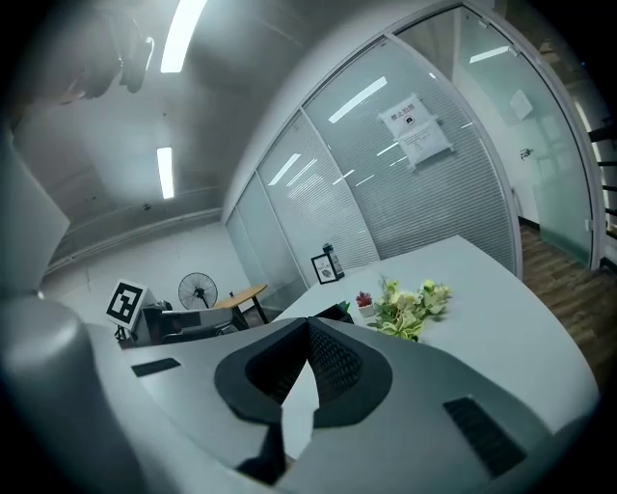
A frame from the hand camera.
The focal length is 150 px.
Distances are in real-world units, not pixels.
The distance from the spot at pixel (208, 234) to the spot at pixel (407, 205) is 4.13 m.
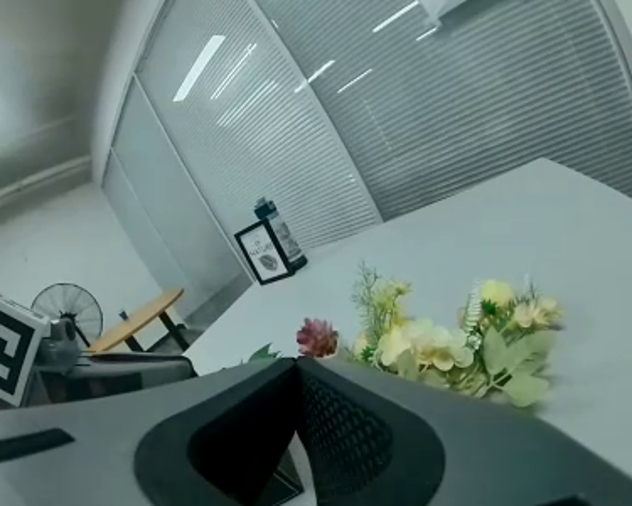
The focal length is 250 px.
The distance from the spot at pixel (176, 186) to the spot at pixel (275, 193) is 1.01 m.
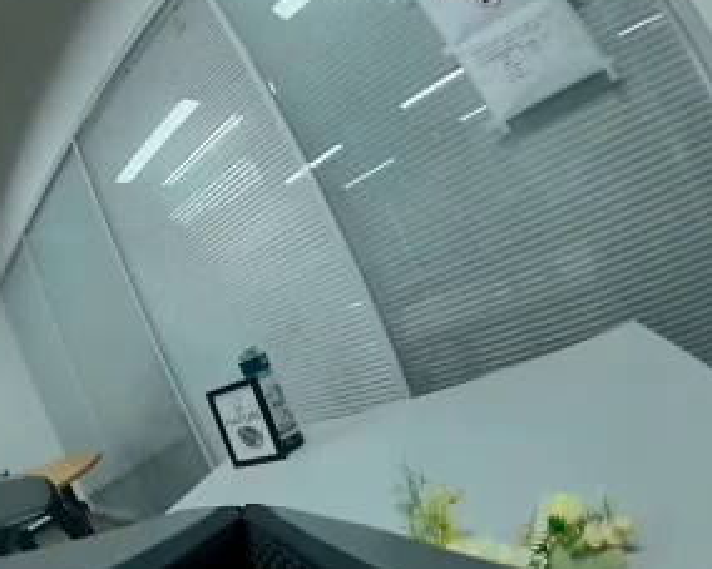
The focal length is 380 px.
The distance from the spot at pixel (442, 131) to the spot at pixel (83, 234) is 1.87 m.
